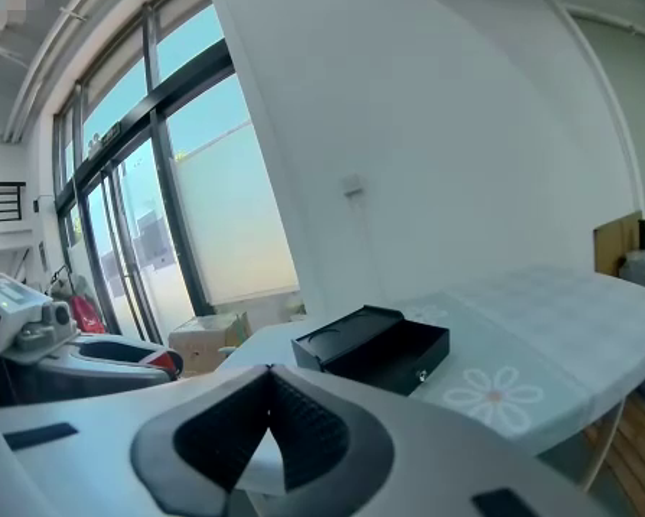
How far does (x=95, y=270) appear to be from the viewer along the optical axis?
165.5cm

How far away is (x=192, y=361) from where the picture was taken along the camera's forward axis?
1.042 m

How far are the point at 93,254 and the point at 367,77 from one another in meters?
3.031

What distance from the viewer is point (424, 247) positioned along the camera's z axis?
973 millimetres

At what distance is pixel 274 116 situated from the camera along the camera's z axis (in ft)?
3.217

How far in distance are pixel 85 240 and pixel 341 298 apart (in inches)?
111.61

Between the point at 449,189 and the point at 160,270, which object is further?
the point at 160,270

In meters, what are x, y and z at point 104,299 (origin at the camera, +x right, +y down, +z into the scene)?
(-2.425, 0.474, 1.687)

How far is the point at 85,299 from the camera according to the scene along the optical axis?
148.1 cm

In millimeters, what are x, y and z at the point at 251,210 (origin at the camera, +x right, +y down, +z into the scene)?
(-468, -331, 1395)

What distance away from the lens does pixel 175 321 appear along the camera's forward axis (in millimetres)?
1611

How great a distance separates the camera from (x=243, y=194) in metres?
1.386

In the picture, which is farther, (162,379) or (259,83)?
(259,83)

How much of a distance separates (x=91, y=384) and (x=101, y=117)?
3301mm

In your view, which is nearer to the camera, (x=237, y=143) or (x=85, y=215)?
(x=237, y=143)

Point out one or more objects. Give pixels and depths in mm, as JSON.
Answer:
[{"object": "box", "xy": [371, 347], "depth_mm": 453}]

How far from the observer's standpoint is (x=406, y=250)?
98.8 cm

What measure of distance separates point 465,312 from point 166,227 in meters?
1.939
